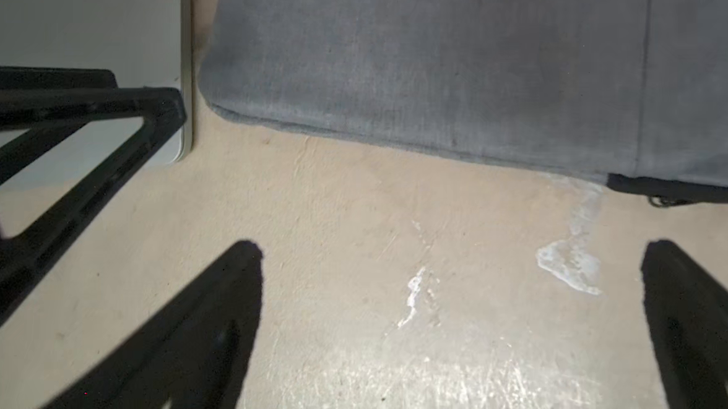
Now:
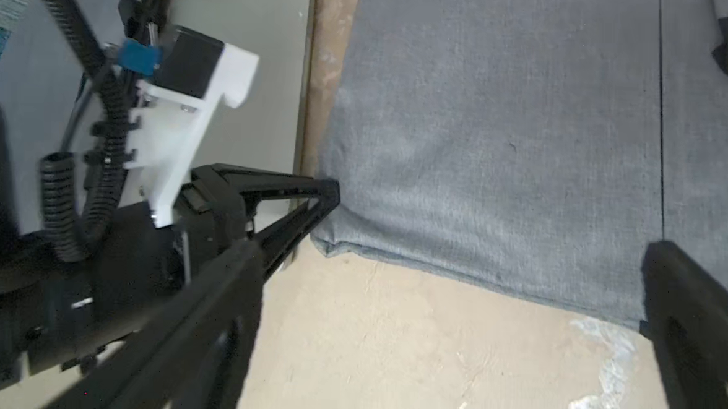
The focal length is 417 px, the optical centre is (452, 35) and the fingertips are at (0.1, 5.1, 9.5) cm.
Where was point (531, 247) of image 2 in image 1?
[496, 107]
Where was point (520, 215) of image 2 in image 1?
[485, 73]
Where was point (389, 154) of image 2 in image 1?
[313, 7]
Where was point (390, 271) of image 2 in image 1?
[325, 147]
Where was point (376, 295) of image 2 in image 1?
[308, 174]
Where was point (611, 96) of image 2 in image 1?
out of view
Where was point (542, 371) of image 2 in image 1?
[507, 225]
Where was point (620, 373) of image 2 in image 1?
[588, 215]
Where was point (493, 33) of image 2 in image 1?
out of view
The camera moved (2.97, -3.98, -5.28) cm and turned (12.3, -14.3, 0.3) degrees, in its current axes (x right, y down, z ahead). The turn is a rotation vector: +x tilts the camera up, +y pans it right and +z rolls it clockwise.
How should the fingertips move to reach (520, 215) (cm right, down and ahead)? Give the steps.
In image 1: (485, 73)
Lens distortion: small
With the camera's turn undone = (485, 73) rotated by (-12.3, 14.3, -0.3) degrees = (599, 171)
Disparity in x = 599 − 520 = 79 px
Pixels from centre = 599 − 452 = 147 px
Depth = (focal length × move right − pixels from centre × move ahead) ÷ disparity = (417 × 2.97 − 147 × (-5.28)) ÷ 79 = (1238.49 − (-776.16)) ÷ 79 = 2014.65 ÷ 79 = 25.5 cm
Right of the camera ≈ 4.1 cm
Down from the camera ≈ 10.3 cm
From the fingertips = (right, down, depth) − fingertips = (4.1, 10.3, 25.5) − (0.1, 5.1, 9.5) = (4.0, 5.2, 16.0) cm
If I closed now, would that point be between the fingertips? no
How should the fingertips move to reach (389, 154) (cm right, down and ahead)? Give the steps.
In image 1: (313, 7)
Lens distortion: small, but non-square pixels can throw off triangulation
Depth ≈ 29.2 cm
Right of the camera ≈ -4.5 cm
Down from the camera ≈ 7.8 cm
From the fingertips = (right, down, depth) − fingertips = (-4.5, 7.8, 29.2) − (0.1, 5.1, 9.5) = (-4.6, 2.7, 19.7) cm
If I closed now, would that point be between the fingertips? no
